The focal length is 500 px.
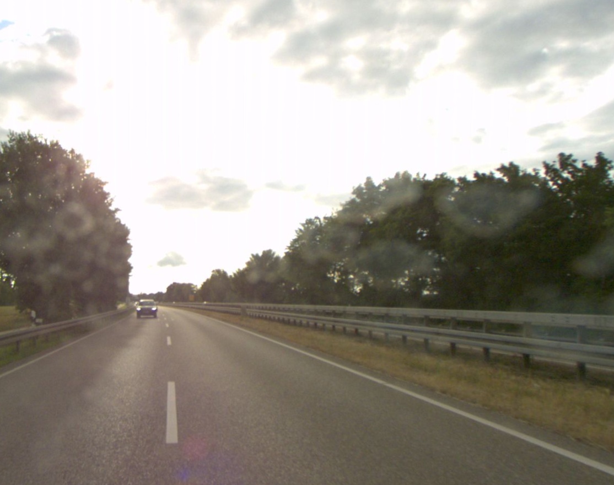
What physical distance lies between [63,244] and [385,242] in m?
25.5

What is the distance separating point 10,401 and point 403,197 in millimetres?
39133

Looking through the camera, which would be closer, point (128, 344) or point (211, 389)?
point (211, 389)

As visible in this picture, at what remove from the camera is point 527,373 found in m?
11.9

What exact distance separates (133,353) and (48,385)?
577 cm

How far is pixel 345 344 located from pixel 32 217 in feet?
57.4

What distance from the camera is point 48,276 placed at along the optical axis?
26.6m

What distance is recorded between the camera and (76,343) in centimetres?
1720

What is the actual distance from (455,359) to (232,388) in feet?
24.3

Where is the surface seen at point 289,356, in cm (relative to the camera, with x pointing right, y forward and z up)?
(-61, 1394, -311)

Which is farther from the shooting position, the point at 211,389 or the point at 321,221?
the point at 321,221

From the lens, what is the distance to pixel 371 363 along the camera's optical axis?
498 inches

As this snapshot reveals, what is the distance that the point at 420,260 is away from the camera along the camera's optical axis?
126 ft

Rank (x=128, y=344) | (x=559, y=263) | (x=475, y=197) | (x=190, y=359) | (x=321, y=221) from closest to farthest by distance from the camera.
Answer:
(x=190, y=359)
(x=128, y=344)
(x=559, y=263)
(x=475, y=197)
(x=321, y=221)

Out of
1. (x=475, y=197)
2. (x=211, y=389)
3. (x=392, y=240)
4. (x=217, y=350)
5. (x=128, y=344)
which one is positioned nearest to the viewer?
(x=211, y=389)

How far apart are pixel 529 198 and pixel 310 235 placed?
32.4m

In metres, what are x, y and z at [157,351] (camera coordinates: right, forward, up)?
(-4.66, 14.80, -3.35)

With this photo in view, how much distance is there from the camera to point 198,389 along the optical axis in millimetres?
8671

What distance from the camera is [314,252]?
6370 centimetres

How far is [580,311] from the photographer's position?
1125 inches

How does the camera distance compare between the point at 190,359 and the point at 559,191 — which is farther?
the point at 559,191

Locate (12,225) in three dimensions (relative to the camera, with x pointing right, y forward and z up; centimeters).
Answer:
(-1525, 2333, 115)

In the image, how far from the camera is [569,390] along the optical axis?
1049 cm
